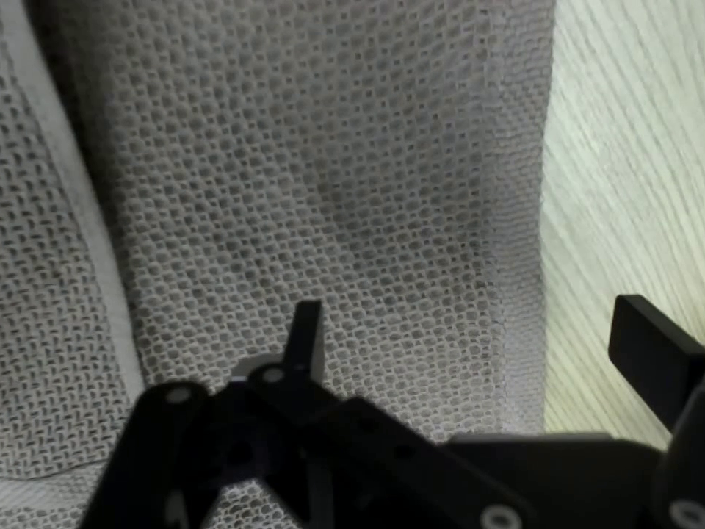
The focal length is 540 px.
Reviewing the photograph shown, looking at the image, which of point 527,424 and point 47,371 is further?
point 527,424

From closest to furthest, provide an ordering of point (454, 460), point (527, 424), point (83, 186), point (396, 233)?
point (454, 460), point (83, 186), point (396, 233), point (527, 424)

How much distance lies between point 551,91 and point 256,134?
0.317 ft

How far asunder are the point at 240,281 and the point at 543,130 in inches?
4.52

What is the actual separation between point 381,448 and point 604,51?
0.149m

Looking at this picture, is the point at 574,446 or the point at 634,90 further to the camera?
the point at 634,90

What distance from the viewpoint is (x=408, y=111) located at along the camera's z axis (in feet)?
0.562

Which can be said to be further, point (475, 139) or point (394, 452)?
point (475, 139)

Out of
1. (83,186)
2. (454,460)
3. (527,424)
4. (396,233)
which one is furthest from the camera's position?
(527,424)

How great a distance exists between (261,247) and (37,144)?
72 millimetres

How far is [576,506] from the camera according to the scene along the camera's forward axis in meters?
0.078

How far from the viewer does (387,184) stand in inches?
7.03

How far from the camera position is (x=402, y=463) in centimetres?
8.0

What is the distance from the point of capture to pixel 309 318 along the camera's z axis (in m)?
0.139

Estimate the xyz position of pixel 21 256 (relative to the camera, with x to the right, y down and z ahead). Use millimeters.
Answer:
(-105, -3, 174)

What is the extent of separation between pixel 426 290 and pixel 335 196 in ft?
0.161

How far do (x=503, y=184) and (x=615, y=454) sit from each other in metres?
0.109

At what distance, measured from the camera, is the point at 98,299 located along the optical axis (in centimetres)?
18.8

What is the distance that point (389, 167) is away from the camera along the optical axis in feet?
0.577

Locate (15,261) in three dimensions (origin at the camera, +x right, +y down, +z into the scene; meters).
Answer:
(-0.107, -0.001, 0.174)

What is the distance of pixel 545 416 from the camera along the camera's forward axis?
0.231 metres

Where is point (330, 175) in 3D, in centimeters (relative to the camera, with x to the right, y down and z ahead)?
(-0.7, -2.9, 17.6)

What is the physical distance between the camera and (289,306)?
7.81 inches
